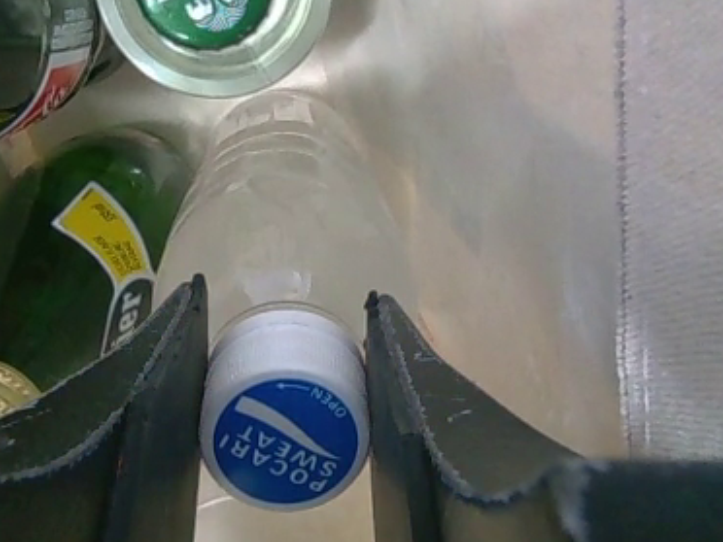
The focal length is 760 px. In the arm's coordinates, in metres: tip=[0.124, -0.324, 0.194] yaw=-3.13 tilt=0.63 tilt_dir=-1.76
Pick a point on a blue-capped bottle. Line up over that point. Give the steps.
Blue-capped bottle: pixel (286, 307)
Going straight down, the gripper lands at: (295, 306)
Offset right in the picture ≈ -0.004 m
Offset up in the picture ≈ 0.008 m
Picture right, in the arm's axes = (cos(yaw), sin(yaw)) = (cos(-3.13), sin(-3.13)) = (-1.000, -0.012)
Picture up, in the arm's axes = (-sin(yaw), cos(yaw)) = (0.012, -1.000)
Move = offset right × picture right + offset up × picture up = -0.004 × (-1.000, -0.012) + 0.008 × (0.012, -1.000) = (0.004, -0.008) m
New position = tip + move = (0.124, -0.324) + (0.004, -0.008) = (0.128, -0.332) m
Length of the move = √(0.004² + (-0.008)²) = 0.009 m
Lined up before moving (within 0.02 m)? 0.009 < 0.02, so yes
